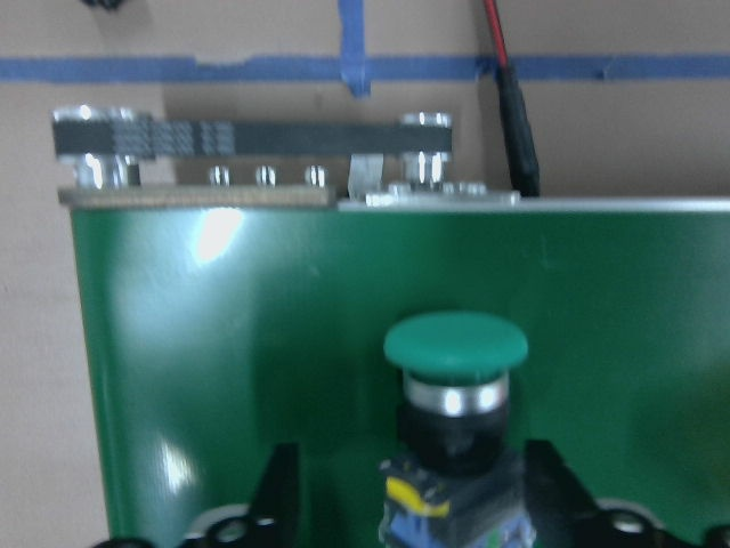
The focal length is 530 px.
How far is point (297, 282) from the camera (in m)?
0.156
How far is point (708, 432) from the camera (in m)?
0.175
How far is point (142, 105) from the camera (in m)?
0.213
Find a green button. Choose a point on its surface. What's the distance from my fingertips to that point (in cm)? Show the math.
Where the fingertips would meet: pixel (409, 465), depth ≈ 16.0 cm
Green button: pixel (441, 347), depth ≈ 14.7 cm
Ahead = object depth - fingertip depth = 14.7 - 16.0 = -1.3 cm
Right of the fingertips ≈ 0.8 cm
Down from the fingertips ≈ -3.8 cm
Distance = sqrt(ahead^2 + right^2 + down^2) = sqrt((-1.3)^2 + 0.8^2 + (-3.8)^2) = 4.1 cm
